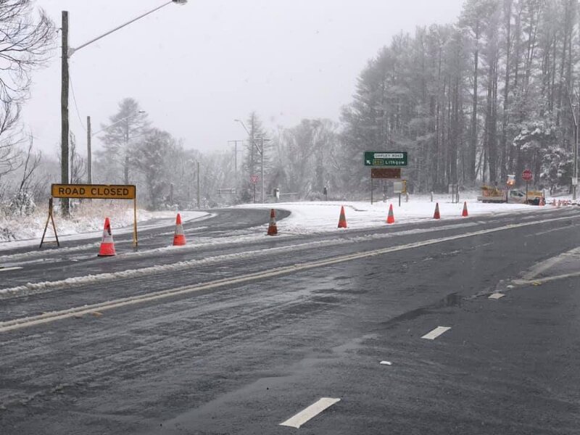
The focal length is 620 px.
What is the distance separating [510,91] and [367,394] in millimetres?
67620

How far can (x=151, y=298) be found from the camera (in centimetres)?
798

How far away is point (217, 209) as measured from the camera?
155 feet

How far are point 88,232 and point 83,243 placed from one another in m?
4.60

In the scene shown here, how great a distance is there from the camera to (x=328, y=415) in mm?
3973

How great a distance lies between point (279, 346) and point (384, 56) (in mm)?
72243

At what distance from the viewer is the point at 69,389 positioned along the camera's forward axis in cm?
449

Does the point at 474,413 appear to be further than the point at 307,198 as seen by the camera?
No

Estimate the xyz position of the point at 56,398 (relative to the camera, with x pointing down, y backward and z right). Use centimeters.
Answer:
(127, -431, -163)

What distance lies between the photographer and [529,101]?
210ft

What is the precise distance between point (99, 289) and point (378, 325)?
421cm

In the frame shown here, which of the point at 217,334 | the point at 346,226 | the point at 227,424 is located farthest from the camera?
the point at 346,226

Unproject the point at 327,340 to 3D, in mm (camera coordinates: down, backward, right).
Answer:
(1184, -5934, 360)

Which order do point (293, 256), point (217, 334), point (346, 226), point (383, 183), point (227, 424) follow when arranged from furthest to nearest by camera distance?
point (383, 183)
point (346, 226)
point (293, 256)
point (217, 334)
point (227, 424)

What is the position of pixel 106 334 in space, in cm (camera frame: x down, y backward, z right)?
(116, -608, -181)

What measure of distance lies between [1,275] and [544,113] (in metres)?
63.7

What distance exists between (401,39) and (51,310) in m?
74.2

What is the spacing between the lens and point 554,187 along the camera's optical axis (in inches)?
2559

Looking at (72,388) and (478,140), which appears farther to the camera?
(478,140)

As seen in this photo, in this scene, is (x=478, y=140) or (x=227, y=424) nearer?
(x=227, y=424)

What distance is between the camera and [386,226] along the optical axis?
22.6 m

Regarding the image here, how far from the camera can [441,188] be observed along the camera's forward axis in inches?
2724

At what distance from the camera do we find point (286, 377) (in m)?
4.78
